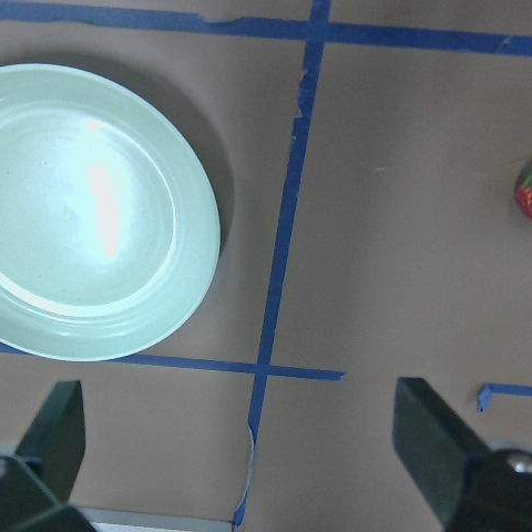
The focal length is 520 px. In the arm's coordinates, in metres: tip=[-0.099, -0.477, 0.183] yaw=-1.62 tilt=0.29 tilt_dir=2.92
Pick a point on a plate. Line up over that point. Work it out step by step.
Plate: at (57, 205)
Going straight down, the gripper lands at: (239, 186)
Offset right in the picture ≈ -0.115 m
Offset up in the picture ≈ -0.012 m
Picture right, in the arm's axes = (cos(yaw), sin(yaw)) = (cos(-1.62), sin(-1.62)) = (-0.049, -0.999)
Picture up, in the arm's axes = (-sin(yaw), cos(yaw)) = (0.999, -0.049)
Move = offset right × picture right + offset up × picture up = -0.115 × (-0.049, -0.999) + (-0.012) × (0.999, -0.049) = (-0.006, 0.115) m
New position = tip + move = (-0.099, -0.477) + (-0.006, 0.115) = (-0.105, -0.362) m
Length of the move = √((-0.006)² + 0.115²) = 0.115 m
Already lined up (within 0.02 m)? 0.115 ≥ 0.02, so no
